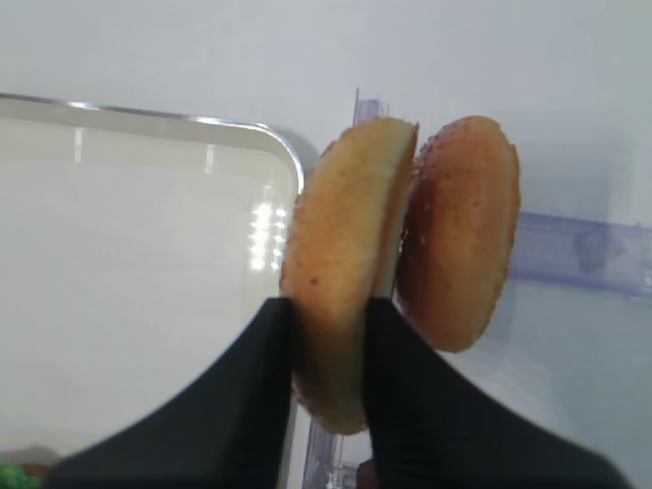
Estimate how far point column 209, row 387 lies from point column 567, row 433 in the physical scene. Give it in centimetres. Leave out the unit.

23.3

Please tell me the depth of point column 209, row 387 as seen from the camera. Give it in centimetres. Leave out the unit.

7.9

Depth to point column 168, row 223, please. Give it in centimetres. Leave out the unit.

27.6

need distance point column 174, row 448 to point column 23, row 17
Give it in centimetres. Leave out the unit.

31.1

I'd like the distance from the camera to point column 23, row 17. Give it in centimetres. Leave out the unit.

28.6

depth from camera for point column 567, row 433
Give it in centimetres. Leave out the unit.

25.0

